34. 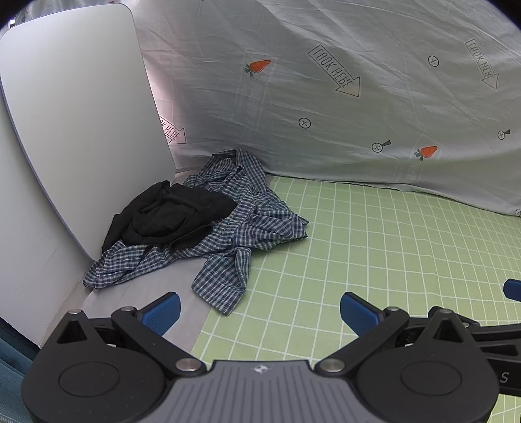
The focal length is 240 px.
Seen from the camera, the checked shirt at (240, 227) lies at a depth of 48.0 cm.
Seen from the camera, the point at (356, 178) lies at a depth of 61.0 cm.
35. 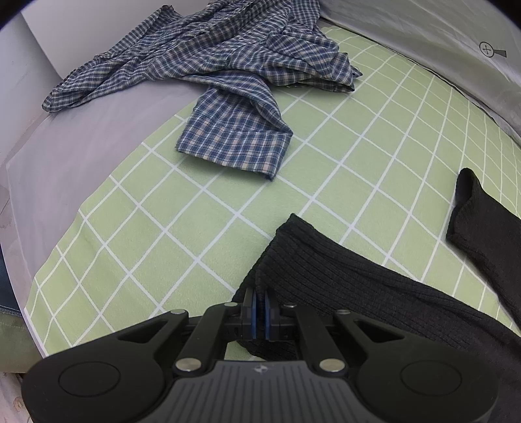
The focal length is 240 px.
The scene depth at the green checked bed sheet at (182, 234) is 18.9 cm.
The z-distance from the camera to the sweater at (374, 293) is 16.1 cm.
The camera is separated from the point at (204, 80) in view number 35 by 22.8 cm.
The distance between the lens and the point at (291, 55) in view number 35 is 20.4 cm.
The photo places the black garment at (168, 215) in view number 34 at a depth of 49.8 cm.
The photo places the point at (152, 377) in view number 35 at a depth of 5.1 cm.
